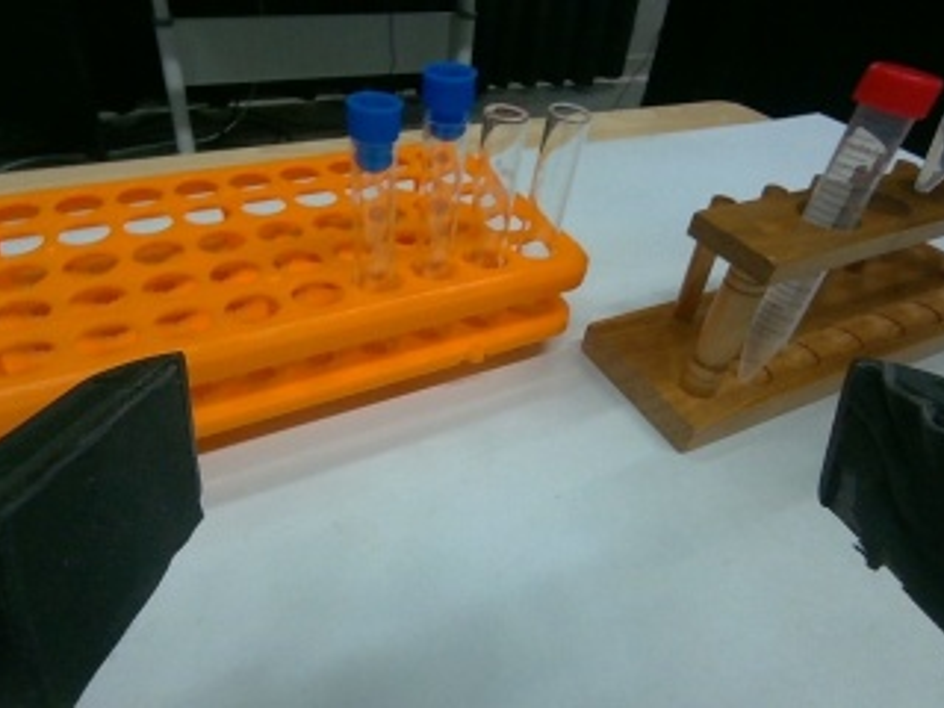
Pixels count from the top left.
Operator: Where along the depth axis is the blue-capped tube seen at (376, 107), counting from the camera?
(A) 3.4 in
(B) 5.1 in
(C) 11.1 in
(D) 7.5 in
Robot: D
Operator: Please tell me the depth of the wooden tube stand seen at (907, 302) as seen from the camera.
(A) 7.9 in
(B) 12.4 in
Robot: B
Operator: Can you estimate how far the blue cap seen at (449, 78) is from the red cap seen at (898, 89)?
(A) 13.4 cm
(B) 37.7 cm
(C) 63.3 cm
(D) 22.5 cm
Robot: A
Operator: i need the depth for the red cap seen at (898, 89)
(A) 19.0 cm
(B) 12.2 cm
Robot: A
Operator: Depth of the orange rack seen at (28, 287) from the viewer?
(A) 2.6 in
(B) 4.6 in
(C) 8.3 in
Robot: C
